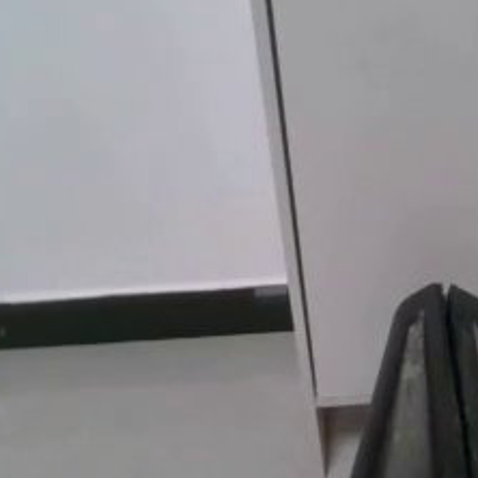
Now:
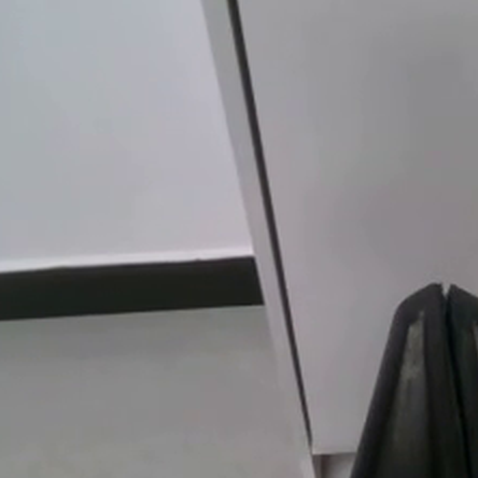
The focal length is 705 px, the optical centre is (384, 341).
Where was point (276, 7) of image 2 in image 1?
[313, 38]
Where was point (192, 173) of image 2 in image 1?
[226, 214]
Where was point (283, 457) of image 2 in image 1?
[296, 443]
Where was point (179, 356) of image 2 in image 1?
[208, 369]
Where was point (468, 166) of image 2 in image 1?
[432, 146]
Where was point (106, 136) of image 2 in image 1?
[161, 183]
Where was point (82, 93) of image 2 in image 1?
[147, 149]
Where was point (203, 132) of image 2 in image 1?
[237, 179]
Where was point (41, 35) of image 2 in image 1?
[122, 105]
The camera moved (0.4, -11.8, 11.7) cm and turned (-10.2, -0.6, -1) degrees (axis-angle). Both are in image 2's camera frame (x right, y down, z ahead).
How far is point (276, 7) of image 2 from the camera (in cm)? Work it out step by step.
In image 1: (313, 38)
Lens distortion: small
With the camera's turn undone = (313, 38) rotated by (10.2, 0.6, 1) degrees = (321, -126)
Parallax in y = -126 - 7 = -133 px
Pixels from centre = -126 - 341 = -467 px
Depth = (focal length * move down - pixels from centre * move ahead) / parallax = (705 * (-11.8) - (-467) * 11.7) / (-133) = (-8319 - (-5463.9)) / (-133) = -2855.1 / (-133) = 21.5 cm
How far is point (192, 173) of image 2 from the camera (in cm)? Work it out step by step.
In image 1: (226, 214)
Lens distortion: small
With the camera's turn undone = (226, 214) rotated by (10.2, 0.6, 1) degrees = (229, 76)
Parallax in y = 76 - 173 = -97 px
Pixels from centre = 76 - 341 = -265 px
Depth = (focal length * move down - pixels from centre * move ahead) / parallax = (705 * (-11.8) - (-265) * 11.7) / (-97) = (-8319 - (-3100.5)) / (-97) = -5218.5 / (-97) = 53.8 cm
